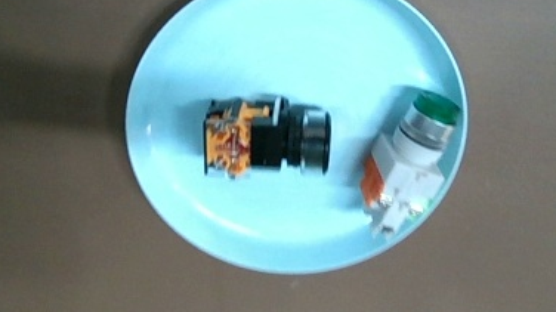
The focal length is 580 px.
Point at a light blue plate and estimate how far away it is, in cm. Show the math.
Position in the image: (323, 39)
Edges: (126, 120), (468, 120)
Size in pixels = 468 - 126 = 342 px
Physical size ≈ 18.4 cm
Distance from the camera = focal length × physical size / size in pixels = 580 × 18.4 / 342 = 31.2 cm
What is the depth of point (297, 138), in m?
0.301
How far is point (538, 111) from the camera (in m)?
0.328
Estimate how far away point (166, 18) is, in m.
0.300
